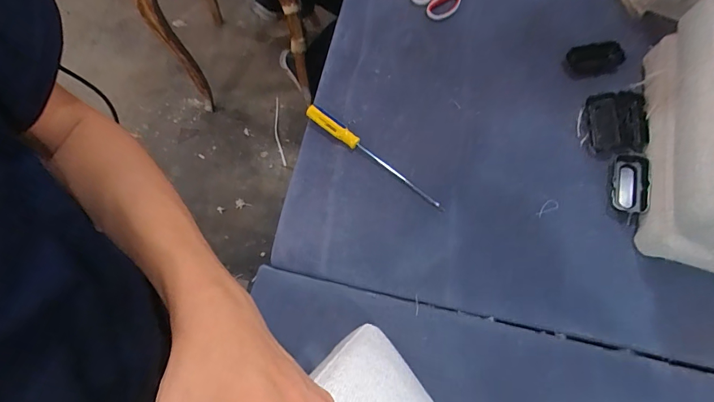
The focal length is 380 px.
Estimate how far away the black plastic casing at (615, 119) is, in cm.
72.5
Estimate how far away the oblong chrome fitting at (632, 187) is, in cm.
68.7
